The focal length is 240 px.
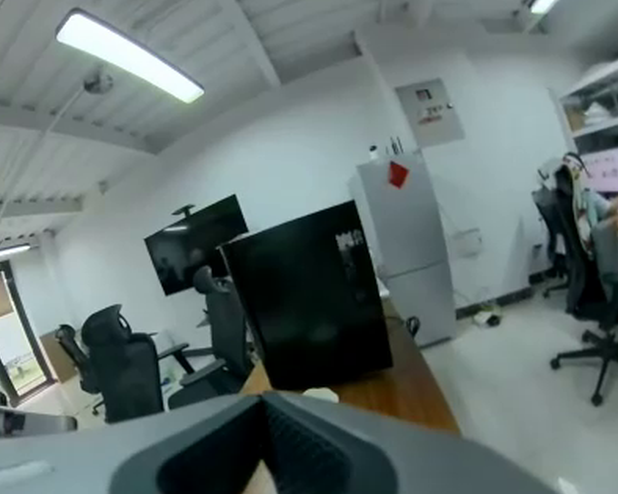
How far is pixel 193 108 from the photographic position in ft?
7.39

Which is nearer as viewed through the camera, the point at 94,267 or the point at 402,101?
the point at 402,101

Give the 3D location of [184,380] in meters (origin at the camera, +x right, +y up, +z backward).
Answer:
(-0.524, -0.573, -0.815)

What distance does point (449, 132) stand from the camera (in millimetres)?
1912

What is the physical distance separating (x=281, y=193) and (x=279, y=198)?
0.05m

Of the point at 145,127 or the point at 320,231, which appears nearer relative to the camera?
the point at 320,231

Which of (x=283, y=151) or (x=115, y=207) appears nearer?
(x=283, y=151)

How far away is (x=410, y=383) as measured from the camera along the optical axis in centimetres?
54.4

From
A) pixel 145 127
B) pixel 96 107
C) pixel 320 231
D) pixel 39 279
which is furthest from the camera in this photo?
pixel 39 279

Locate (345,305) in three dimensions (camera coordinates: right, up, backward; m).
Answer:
(0.096, -0.144, -0.588)

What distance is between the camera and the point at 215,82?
6.518 ft

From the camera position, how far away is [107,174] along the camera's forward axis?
254.9cm

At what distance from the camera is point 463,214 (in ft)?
6.45

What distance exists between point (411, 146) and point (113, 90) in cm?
258.8

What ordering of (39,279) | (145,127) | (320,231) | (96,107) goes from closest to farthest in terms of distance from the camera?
(320,231) < (96,107) < (145,127) < (39,279)

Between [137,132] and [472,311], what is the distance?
12.974 feet

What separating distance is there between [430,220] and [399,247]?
30.6 cm

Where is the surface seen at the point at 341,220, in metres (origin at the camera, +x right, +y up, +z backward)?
(0.076, 0.063, -0.569)

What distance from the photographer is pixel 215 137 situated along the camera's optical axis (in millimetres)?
2350

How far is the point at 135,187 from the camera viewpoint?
100.75 inches

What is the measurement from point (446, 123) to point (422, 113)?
219 millimetres

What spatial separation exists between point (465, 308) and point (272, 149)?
2323mm

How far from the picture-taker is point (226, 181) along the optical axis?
2.35 m
